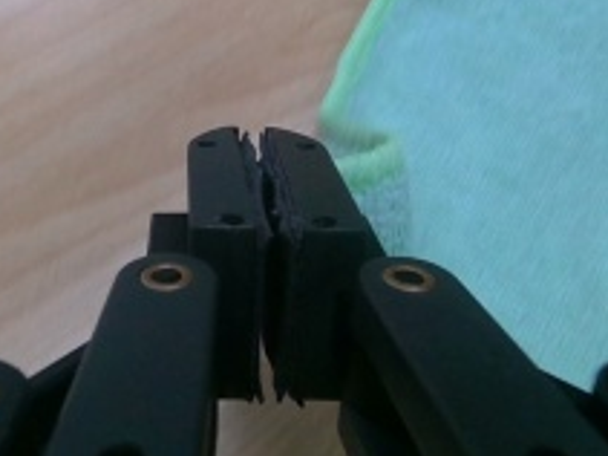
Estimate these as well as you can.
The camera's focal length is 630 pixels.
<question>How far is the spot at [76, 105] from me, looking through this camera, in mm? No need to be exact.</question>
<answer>173mm</answer>
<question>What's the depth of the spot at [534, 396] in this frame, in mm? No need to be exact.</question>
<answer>63mm</answer>
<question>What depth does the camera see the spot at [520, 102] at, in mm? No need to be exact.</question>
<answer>187mm</answer>
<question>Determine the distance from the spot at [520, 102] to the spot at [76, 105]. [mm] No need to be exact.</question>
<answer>128mm</answer>
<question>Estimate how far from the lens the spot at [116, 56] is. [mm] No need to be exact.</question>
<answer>182mm</answer>
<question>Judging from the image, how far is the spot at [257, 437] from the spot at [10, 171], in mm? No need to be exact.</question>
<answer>96mm</answer>
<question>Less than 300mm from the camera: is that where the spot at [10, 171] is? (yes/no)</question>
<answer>yes</answer>
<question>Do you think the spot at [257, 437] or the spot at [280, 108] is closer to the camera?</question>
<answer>the spot at [257, 437]</answer>
